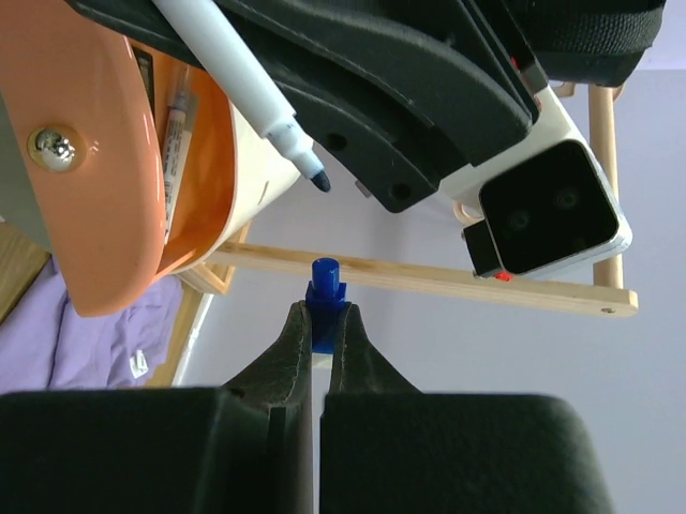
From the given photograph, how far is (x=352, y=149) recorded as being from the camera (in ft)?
0.446

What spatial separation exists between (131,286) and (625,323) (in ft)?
2.206

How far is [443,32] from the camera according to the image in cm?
11.9

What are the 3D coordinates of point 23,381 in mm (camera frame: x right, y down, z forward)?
(-305, 116, 392)

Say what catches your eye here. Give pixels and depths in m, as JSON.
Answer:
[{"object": "blue cap", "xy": [324, 287], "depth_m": 0.136}, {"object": "orange drawer", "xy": [119, 182], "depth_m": 0.202}]

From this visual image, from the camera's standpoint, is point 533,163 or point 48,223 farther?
point 48,223

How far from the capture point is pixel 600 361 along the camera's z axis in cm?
60.9

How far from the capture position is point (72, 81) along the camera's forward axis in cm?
18.6

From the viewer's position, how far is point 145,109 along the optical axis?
18.8cm

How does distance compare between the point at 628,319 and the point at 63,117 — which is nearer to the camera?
the point at 63,117

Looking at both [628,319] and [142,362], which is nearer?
[142,362]

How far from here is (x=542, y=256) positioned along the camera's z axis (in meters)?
0.151

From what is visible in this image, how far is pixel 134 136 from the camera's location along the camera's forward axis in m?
0.190

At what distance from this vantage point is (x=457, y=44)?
0.393ft

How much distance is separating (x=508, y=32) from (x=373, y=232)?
2.010ft

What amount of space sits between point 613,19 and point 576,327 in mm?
561

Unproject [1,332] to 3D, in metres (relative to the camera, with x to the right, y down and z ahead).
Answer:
(-0.313, 0.067, 0.378)

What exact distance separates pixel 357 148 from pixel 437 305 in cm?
56.6
